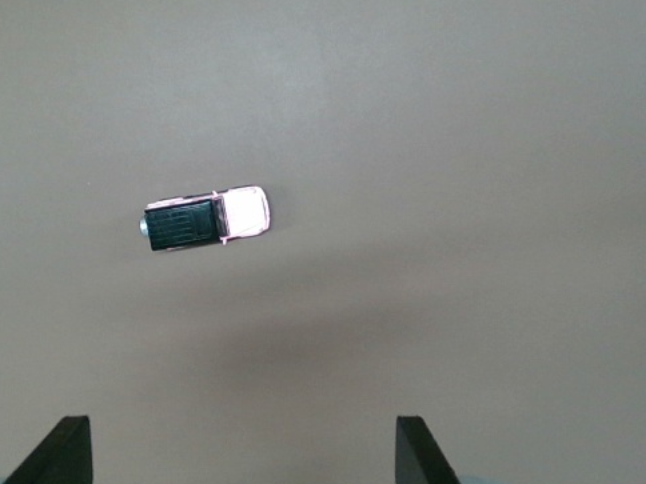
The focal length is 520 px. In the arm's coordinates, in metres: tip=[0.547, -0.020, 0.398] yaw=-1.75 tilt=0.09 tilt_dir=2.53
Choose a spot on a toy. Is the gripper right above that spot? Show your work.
Toy: at (206, 219)
Where the gripper would land: (282, 225)
Error right in the picture ≈ -0.077 m
Error up in the picture ≈ 0.012 m
Picture right, in the arm's axes = (cos(yaw), sin(yaw)) = (cos(-1.75), sin(-1.75)) = (-0.178, -0.984)
Picture up, in the arm's axes = (-sin(yaw), cos(yaw)) = (0.984, -0.178)
Move = error right × picture right + error up × picture up = -0.077 × (-0.178, -0.984) + 0.012 × (0.984, -0.178) = (0.026, 0.074) m
Target = tip + move = (0.547, -0.020) + (0.026, 0.074) = (0.573, 0.054) m
Length of the move = √(0.026² + 0.074²) = 0.078 m
Lined up (within 0.02 m)? 0.078 ≥ 0.02, so no
